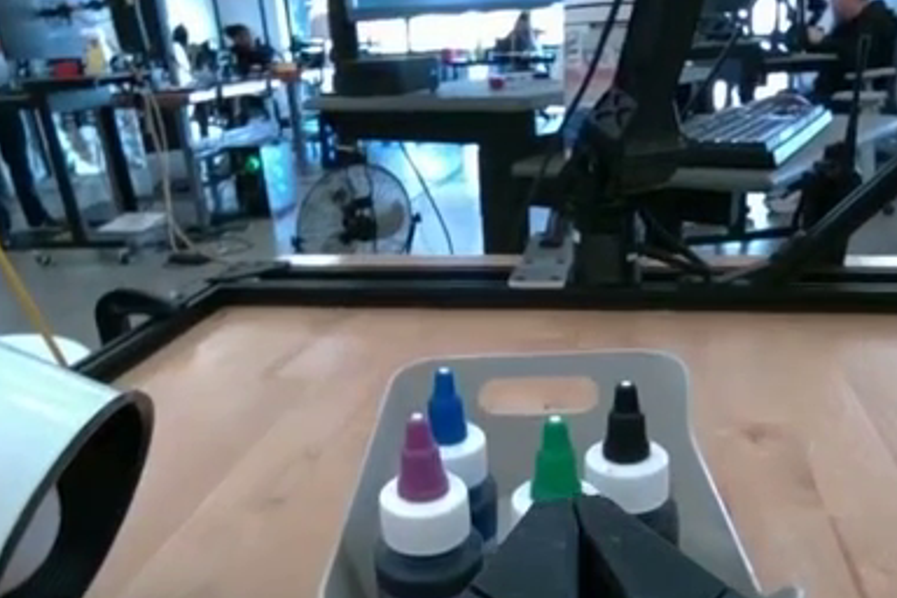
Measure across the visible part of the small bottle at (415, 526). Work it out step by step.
Actual size ≈ 2.8 cm
Endpoints: (381, 524), (472, 531)
Apparent size = √((472 - 381)² + (531 - 524)²) = 91 px
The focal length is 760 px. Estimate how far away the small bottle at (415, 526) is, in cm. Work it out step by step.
Depth = focal length × actual size / apparent size = 760 × 2.8 / 91 = 23.4 cm
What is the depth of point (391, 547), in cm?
23.4
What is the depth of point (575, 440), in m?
0.386
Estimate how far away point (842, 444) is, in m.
0.442
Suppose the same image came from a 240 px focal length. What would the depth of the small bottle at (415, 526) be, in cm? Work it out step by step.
Depth = focal length × actual size / apparent size = 240 × 2.8 / 91 = 7.4 cm
